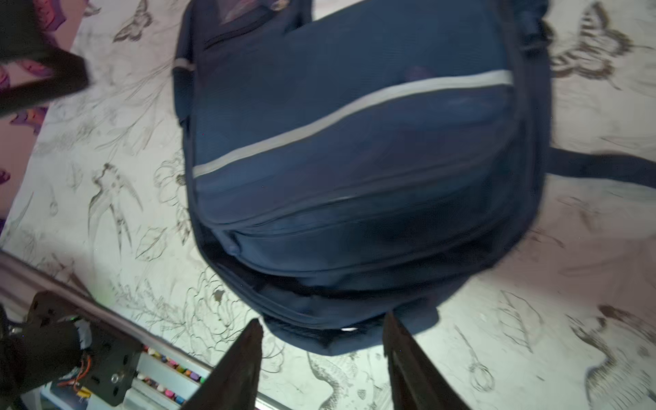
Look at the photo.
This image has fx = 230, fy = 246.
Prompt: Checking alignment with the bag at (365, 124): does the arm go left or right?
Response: Right

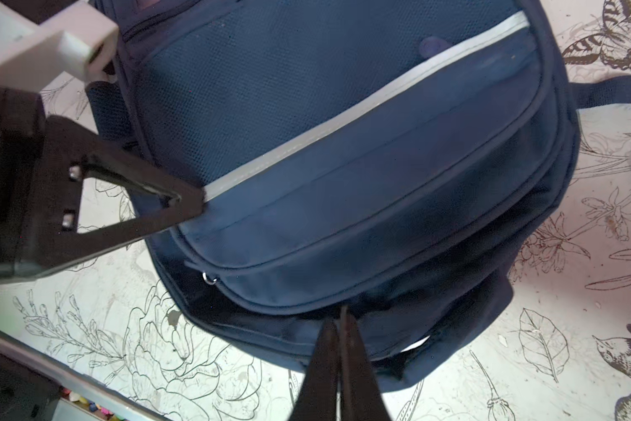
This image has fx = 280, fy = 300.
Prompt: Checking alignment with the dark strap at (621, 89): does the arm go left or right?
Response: Right

